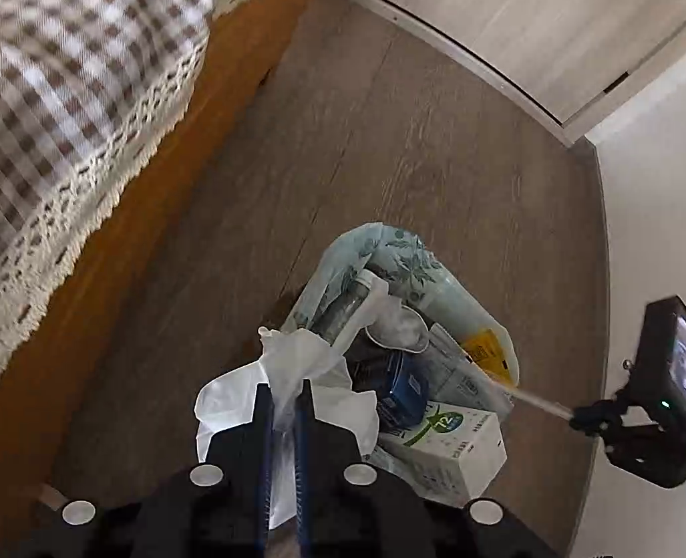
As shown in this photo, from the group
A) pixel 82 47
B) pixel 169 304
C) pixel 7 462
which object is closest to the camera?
pixel 82 47

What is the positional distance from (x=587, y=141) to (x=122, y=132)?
53.48 inches

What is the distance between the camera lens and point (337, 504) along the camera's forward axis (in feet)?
0.243

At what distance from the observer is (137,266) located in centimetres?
42.7

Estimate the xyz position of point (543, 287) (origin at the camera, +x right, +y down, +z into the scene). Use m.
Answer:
(0.462, 0.015, 0.865)

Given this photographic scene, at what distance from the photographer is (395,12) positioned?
96.0cm

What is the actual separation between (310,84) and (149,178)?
581mm

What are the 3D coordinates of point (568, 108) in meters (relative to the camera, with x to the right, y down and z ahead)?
(0.696, -0.507, 1.031)

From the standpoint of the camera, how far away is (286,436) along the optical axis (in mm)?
110

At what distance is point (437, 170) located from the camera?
0.834 metres

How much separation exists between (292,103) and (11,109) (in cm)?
69.1

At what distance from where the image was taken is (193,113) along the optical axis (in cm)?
32.7

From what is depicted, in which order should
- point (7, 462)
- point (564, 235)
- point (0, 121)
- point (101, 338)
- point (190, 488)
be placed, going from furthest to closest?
point (564, 235)
point (101, 338)
point (7, 462)
point (0, 121)
point (190, 488)

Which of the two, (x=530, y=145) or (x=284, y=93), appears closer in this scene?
(x=284, y=93)

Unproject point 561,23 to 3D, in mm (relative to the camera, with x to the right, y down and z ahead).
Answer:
(603, -662, 816)

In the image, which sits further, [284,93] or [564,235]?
[564,235]

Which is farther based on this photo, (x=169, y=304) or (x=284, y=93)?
(x=284, y=93)

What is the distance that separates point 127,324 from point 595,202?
47.87 inches

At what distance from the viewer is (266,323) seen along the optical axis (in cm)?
58.2

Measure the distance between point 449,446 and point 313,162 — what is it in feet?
1.722

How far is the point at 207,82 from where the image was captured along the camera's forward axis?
306 mm

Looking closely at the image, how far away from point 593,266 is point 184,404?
3.447 ft

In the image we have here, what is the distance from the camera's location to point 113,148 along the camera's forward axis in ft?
0.505
